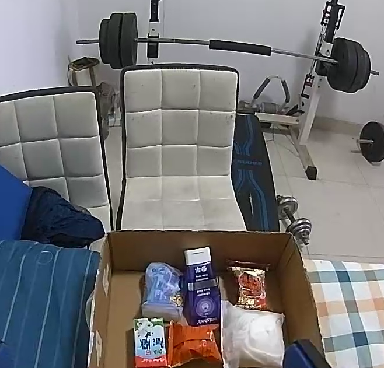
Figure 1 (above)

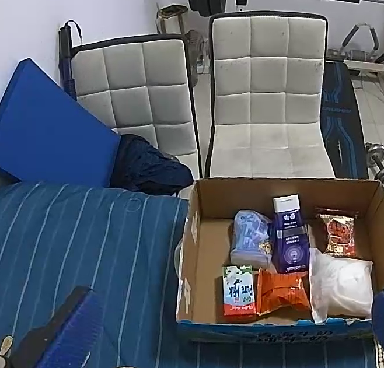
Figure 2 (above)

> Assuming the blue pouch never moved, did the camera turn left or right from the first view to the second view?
left
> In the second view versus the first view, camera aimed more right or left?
left
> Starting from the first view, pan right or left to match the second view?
left
